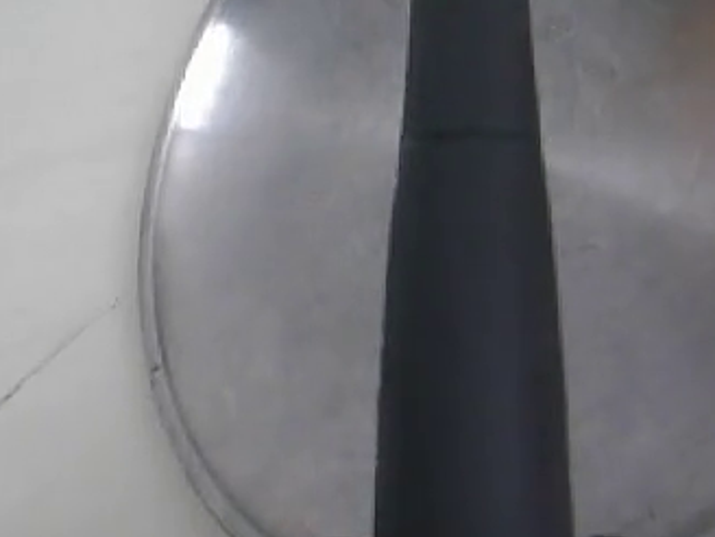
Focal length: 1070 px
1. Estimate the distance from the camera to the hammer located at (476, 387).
around 10.6cm
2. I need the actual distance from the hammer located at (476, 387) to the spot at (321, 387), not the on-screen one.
around 13.5cm
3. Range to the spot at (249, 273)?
around 26.3cm
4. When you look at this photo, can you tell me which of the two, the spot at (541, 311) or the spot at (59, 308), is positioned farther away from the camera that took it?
the spot at (59, 308)
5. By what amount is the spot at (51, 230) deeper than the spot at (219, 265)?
around 5.7cm
